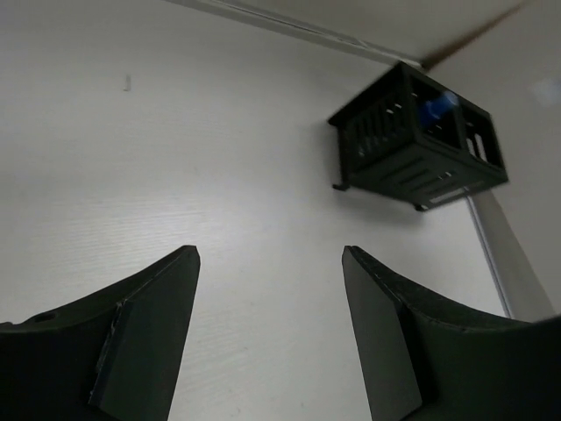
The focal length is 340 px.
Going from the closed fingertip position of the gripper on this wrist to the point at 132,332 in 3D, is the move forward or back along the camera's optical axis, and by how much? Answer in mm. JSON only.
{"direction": "back", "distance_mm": 65}

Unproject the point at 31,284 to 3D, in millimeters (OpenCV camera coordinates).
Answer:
(-182, 50, 245)

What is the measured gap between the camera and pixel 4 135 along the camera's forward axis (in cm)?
26.4

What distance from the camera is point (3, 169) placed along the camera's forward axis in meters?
0.256

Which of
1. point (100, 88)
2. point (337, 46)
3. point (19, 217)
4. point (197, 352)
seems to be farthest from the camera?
point (337, 46)

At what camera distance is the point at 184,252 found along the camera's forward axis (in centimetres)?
13.3

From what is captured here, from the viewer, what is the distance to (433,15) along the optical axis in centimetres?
58.8

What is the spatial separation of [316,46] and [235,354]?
446 mm

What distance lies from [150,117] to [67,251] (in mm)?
147

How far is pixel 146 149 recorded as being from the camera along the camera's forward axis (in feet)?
1.059

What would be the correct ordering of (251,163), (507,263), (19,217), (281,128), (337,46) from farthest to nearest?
(507,263) > (337,46) > (281,128) > (251,163) > (19,217)

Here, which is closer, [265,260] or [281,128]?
[265,260]

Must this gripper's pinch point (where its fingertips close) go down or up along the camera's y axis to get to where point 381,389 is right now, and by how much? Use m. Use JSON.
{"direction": "down", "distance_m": 0.031}

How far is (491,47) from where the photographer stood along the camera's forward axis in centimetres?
63.7

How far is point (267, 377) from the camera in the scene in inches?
12.62

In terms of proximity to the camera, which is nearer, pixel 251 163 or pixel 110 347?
pixel 110 347

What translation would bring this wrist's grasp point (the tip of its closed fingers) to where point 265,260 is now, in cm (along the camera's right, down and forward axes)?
(-1.3, 3.1, 20.7)

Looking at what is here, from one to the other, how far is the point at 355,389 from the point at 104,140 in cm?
35.5

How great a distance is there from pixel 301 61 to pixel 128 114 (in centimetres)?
26.8

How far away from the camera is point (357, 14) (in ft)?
1.836

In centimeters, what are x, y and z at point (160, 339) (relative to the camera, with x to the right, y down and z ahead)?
(-3.7, 3.8, 10.4)

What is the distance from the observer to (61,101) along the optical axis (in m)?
0.294

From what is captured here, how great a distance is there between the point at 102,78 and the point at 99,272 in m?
0.182

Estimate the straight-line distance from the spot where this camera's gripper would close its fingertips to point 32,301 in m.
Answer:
0.202

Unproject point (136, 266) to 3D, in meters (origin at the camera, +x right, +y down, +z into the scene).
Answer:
(-0.124, 0.043, 0.288)

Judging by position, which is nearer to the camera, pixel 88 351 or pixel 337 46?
pixel 88 351

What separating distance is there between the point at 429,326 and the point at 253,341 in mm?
285
